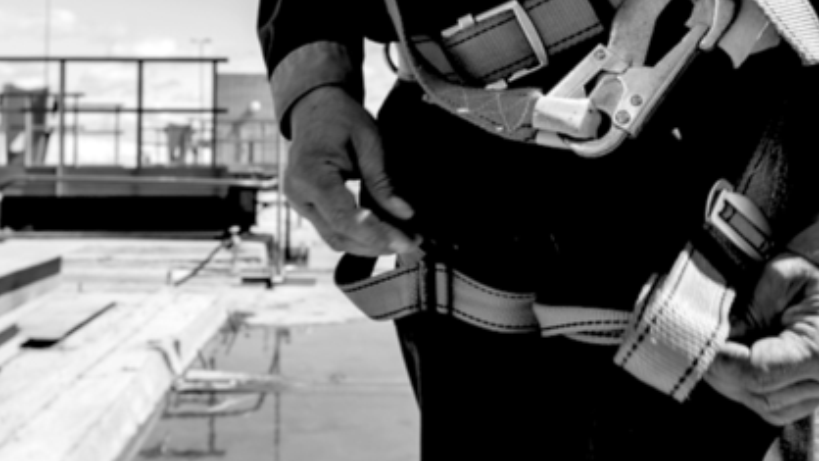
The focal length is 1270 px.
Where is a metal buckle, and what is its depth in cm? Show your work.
Pixel: (522, 26)
Opposite edges: (465, 16), (547, 65)
Apparent size = sqrt((547 - 465)^2 + (65 - 16)^2) = 96 px
True size ≈ 8.4 cm
Depth = focal length * true size / apparent size = 1270 * 8.4 / 96 = 111.1 cm
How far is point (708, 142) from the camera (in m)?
1.078
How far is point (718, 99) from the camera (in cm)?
106.9
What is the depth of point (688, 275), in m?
1.003
